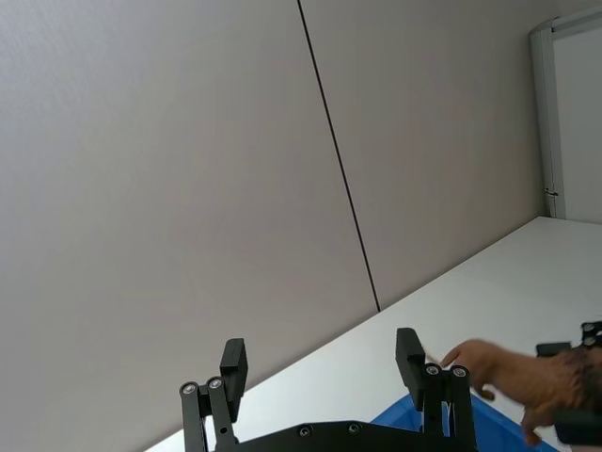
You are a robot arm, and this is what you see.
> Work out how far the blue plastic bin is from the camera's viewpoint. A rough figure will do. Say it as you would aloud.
twelve inches
